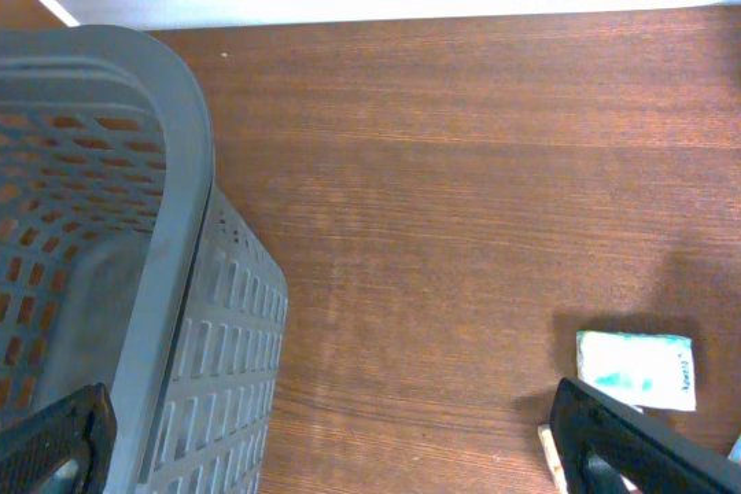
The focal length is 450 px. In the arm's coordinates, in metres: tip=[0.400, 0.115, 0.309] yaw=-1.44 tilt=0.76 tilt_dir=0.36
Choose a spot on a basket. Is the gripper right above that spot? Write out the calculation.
Basket: at (177, 179)
Spot straight below the gripper: (408, 382)
Error right in the image ~ -0.063 m
Error up in the image ~ 0.072 m
Image right, in the arm's axes = (cos(yaw), sin(yaw)) = (cos(-1.44), sin(-1.44)) = (0.130, -0.991)
Image up, in the arm's axes = (-sin(yaw), cos(yaw)) = (0.991, 0.130)
Move = error right * image right + error up * image up = -0.063 * (0.130, -0.991) + 0.072 * (0.991, 0.130) = (0.063, 0.072) m
Target = tip + move = (0.400, 0.115) + (0.063, 0.072) = (0.463, 0.187) m
Distance to move = sqrt(0.063**2 + 0.072**2) = 0.096 m
Lined up (within 0.02 m)? 0.096 >= 0.02, so no
